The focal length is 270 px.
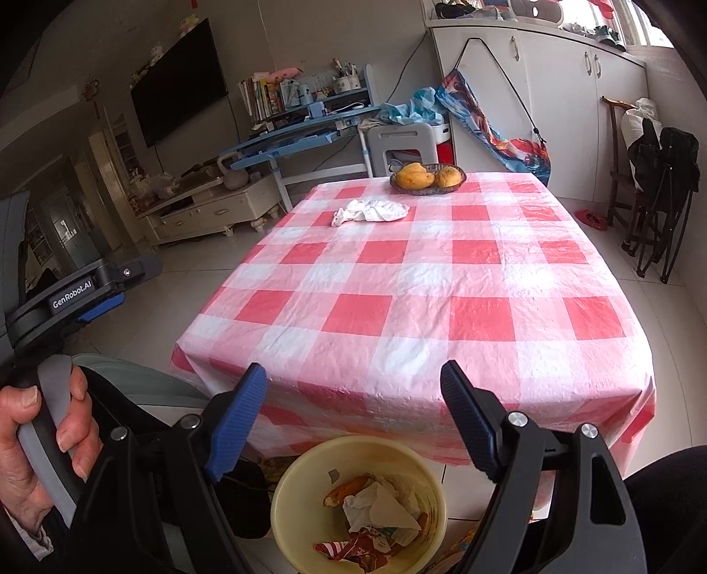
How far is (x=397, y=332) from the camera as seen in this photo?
22.2 cm

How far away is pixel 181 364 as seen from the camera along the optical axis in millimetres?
290

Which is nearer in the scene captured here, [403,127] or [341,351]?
[341,351]

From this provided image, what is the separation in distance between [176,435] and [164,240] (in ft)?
8.710

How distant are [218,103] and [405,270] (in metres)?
2.038

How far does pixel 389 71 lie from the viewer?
106.7 cm

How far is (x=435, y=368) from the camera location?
18.6 centimetres

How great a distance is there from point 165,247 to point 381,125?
88.40 inches

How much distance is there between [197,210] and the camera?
164.2cm

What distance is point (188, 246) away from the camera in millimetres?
1882

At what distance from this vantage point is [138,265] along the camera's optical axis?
0.440 feet

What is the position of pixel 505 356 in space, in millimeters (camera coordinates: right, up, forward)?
(113, -45, 175)

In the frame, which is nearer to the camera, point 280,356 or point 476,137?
point 280,356

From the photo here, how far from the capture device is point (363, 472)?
395 mm

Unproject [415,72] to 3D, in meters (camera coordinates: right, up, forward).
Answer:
(0.322, 1.169, 1.031)

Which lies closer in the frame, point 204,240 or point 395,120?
point 395,120

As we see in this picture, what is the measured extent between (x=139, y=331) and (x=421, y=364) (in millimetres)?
1571
